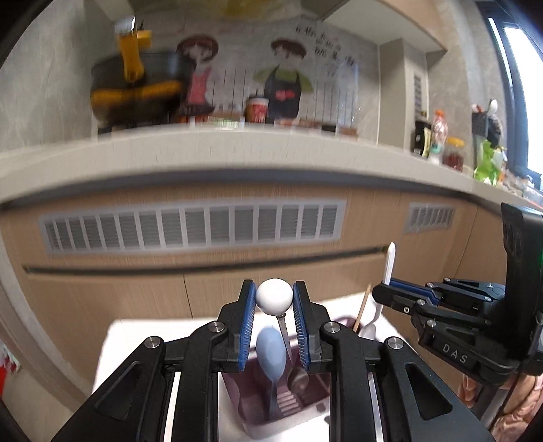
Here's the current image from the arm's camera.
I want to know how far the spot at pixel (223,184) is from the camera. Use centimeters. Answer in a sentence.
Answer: The camera is separated from the spot at pixel (223,184) by 30.0 centimeters.
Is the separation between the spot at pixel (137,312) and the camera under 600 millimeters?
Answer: Yes.
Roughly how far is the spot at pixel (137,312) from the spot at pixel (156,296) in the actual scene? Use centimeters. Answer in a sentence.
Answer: The estimated distance from the spot at pixel (156,296) to the spot at pixel (137,312) is 6.5 centimeters.
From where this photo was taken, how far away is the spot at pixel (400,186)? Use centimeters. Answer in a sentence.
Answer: The camera is separated from the spot at pixel (400,186) by 39.5 centimeters.
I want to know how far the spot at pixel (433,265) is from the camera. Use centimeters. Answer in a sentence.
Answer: The camera sees the spot at pixel (433,265) at a depth of 55.9 centimeters.
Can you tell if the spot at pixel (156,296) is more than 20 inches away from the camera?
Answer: No.
